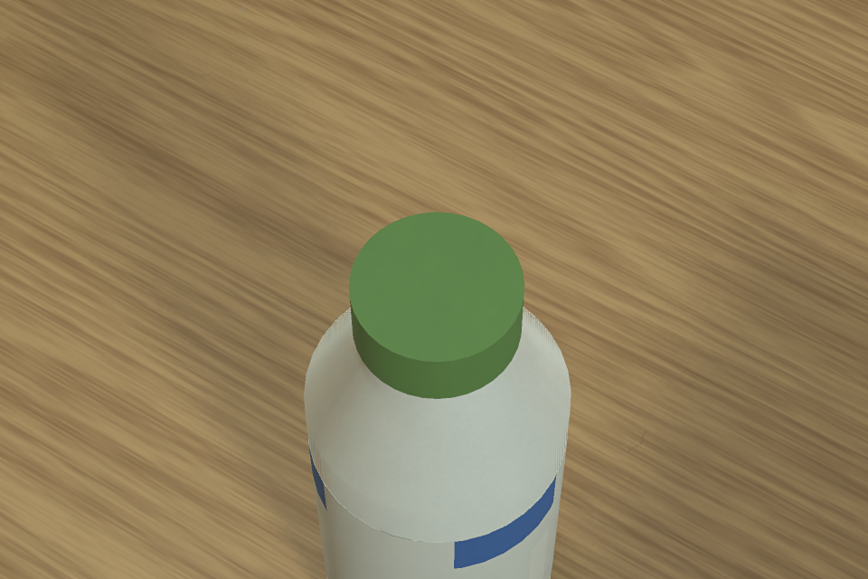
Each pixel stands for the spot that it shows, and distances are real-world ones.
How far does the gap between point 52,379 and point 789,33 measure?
0.214 m

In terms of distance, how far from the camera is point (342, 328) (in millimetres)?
354

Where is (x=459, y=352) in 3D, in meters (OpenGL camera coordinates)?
(0.004, -0.010, -0.323)

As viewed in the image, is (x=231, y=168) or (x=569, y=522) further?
(x=231, y=168)

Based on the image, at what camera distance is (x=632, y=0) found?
524mm

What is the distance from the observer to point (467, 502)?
0.349 m

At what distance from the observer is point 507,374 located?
1.118 ft

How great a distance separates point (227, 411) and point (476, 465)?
127 mm

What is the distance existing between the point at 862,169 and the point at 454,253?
19.4cm

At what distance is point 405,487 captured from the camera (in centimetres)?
34.7

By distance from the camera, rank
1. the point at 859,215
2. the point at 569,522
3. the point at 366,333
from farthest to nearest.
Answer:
1. the point at 859,215
2. the point at 569,522
3. the point at 366,333

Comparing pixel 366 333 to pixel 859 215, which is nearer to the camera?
pixel 366 333

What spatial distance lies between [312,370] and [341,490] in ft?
0.076

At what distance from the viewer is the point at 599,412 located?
1.505ft

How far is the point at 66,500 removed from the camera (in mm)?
447

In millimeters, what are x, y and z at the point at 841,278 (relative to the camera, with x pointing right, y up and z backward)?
(100, 3, -478)

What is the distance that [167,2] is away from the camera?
0.525 metres

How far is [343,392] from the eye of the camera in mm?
348

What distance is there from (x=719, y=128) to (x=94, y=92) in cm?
16.3

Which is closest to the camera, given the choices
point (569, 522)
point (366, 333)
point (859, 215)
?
point (366, 333)

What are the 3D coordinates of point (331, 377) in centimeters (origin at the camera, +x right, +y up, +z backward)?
(-1.9, -1.6, -35.2)

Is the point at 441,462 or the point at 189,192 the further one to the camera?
the point at 189,192
